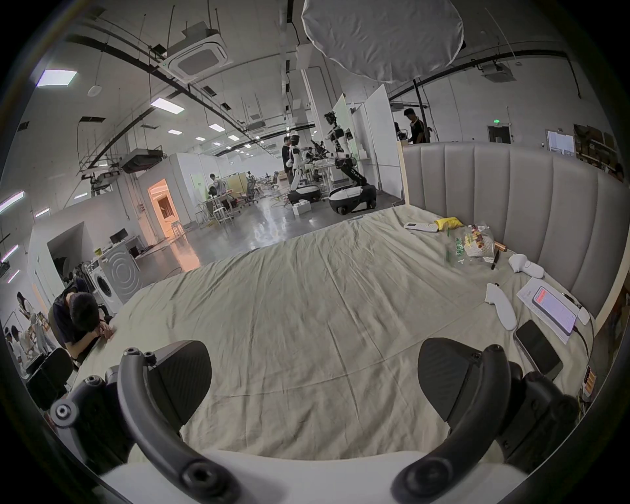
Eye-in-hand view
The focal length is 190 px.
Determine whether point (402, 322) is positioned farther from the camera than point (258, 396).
yes
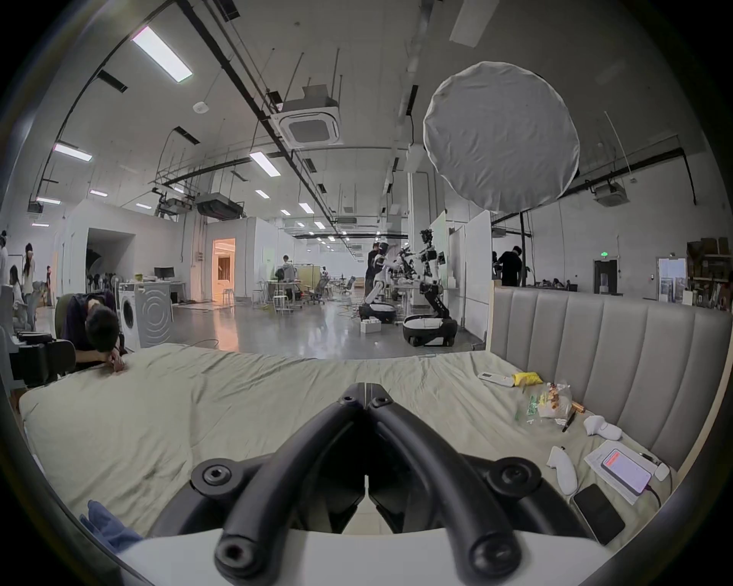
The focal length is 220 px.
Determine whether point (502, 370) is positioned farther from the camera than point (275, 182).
no
